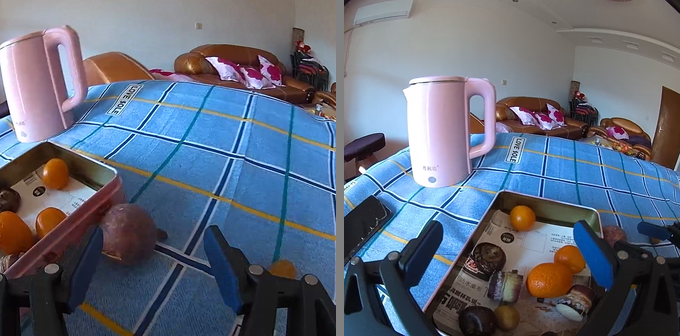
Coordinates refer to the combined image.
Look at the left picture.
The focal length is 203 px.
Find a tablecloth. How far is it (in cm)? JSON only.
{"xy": [264, 153], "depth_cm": 24.3}
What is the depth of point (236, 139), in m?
0.27
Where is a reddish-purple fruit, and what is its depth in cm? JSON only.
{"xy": [130, 233], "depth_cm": 13.4}
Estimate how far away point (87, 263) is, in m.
0.08
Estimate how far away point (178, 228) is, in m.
0.18
